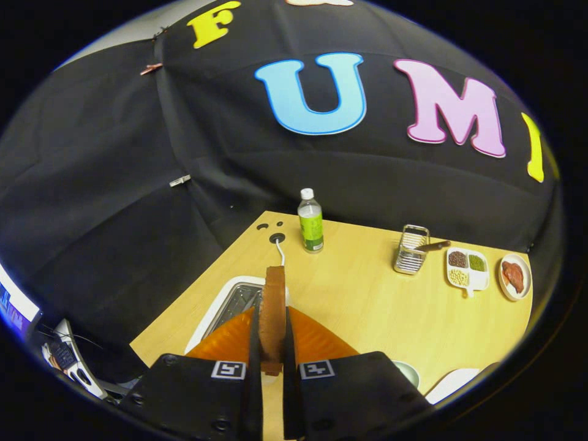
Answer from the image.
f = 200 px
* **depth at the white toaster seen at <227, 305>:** 28.5 cm
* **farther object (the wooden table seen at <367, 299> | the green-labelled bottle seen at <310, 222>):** The green-labelled bottle
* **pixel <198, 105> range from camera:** 59.6 cm
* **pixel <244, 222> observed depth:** 95.7 cm
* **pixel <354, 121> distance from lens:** 48.3 cm
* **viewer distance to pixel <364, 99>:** 42.3 cm
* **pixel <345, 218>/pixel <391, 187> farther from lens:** Pixel <345, 218>
